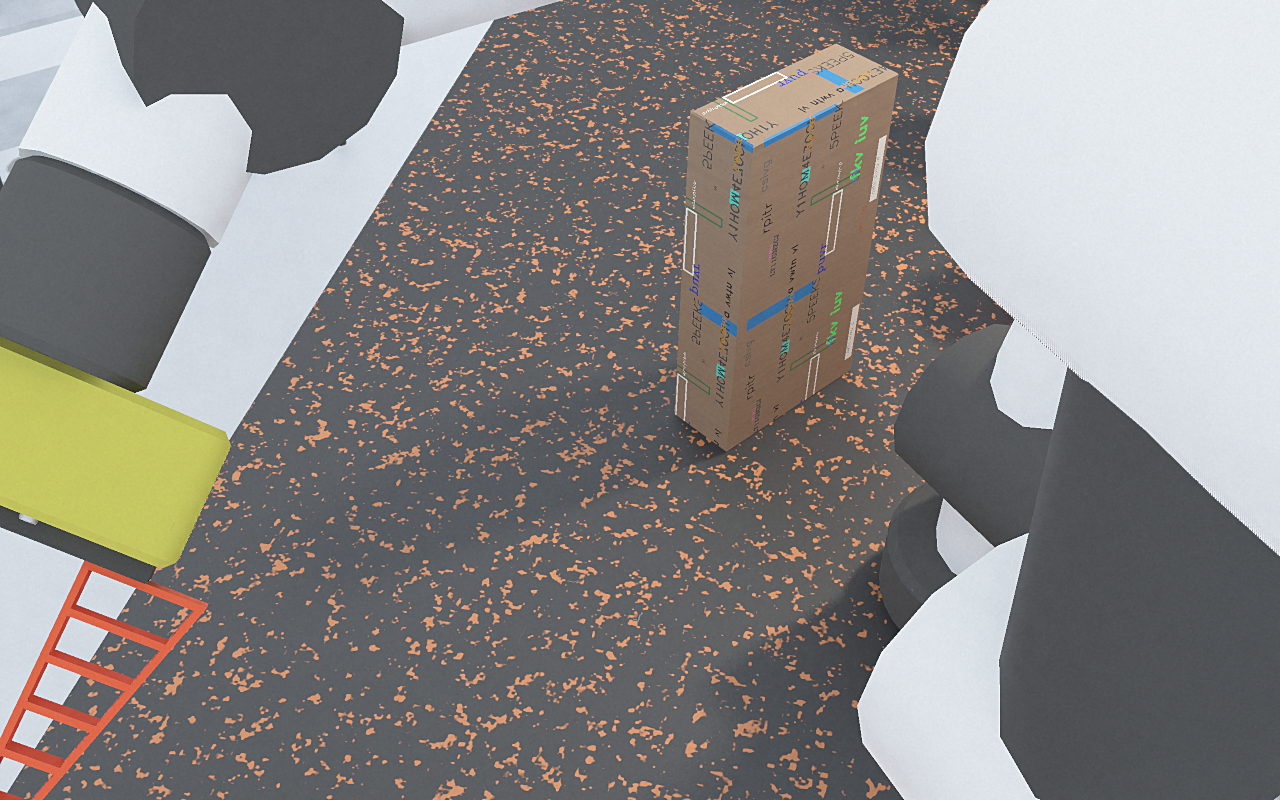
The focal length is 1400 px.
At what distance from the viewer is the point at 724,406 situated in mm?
702

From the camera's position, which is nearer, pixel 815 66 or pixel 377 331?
pixel 815 66

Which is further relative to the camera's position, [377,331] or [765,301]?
[377,331]

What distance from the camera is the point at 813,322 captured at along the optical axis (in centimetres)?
71.3

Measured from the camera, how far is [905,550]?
2.051 feet

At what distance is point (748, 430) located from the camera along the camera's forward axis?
2.374 feet

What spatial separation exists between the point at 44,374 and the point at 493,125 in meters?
0.606

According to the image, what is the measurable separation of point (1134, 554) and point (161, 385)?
1.882 metres

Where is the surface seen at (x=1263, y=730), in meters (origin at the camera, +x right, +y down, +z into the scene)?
(0.143, 0.076, 0.322)

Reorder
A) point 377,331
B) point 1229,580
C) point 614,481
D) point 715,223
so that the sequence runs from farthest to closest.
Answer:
point 377,331
point 614,481
point 715,223
point 1229,580

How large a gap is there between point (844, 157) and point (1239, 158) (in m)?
0.427

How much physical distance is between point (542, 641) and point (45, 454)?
292 millimetres

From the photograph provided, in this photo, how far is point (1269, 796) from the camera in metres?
0.346

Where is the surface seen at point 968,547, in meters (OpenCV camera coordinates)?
(0.141, 0.063, 0.601)

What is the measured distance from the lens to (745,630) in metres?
0.634

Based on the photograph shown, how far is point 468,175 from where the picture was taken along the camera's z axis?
906mm

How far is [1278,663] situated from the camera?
0.995 feet
